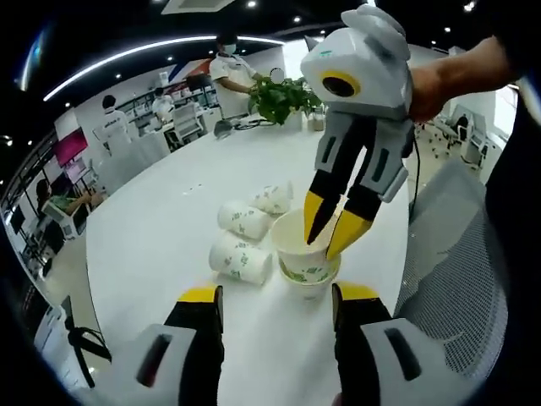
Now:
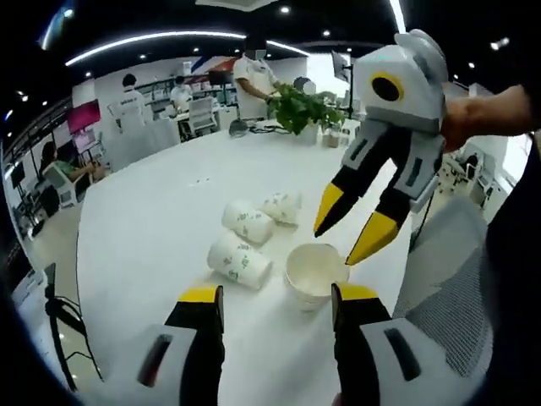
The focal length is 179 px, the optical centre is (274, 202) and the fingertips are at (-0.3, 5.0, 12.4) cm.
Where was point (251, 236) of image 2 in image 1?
[248, 233]
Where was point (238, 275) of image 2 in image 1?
[240, 273]
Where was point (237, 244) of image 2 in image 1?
[234, 243]
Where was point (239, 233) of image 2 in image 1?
[236, 232]
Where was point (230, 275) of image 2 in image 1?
[232, 274]
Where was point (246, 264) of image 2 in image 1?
[245, 261]
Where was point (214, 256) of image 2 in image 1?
[215, 258]
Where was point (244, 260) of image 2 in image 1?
[243, 258]
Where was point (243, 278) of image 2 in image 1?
[245, 275]
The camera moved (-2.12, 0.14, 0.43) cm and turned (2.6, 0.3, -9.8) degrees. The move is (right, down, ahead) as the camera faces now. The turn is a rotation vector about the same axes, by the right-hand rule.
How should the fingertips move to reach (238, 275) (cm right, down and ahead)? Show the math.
Match in image 1: (240, 273)
Lens distortion: too large to triangulate
Estimated depth: about 23.7 cm
Right of the camera: about -5.1 cm
Down from the camera: about 10.4 cm
From the fingertips = (right, down, depth) - fingertips = (-5.1, 10.4, 23.7) - (-0.3, 5.0, 12.4) = (-4.8, 5.4, 11.3) cm
Is that point where the fingertips would close? no
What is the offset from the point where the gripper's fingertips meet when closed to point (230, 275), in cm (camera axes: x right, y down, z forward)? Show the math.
Match in image 1: (232, 274)
Lens distortion: too large to triangulate
Estimated depth: about 24.3 cm
Right of the camera: about -6.5 cm
Down from the camera: about 10.7 cm
From the fingertips = (right, down, depth) - fingertips = (-6.5, 10.7, 24.3) - (-0.3, 5.0, 12.4) = (-6.2, 5.7, 11.9) cm
Is that point where the fingertips would close? no
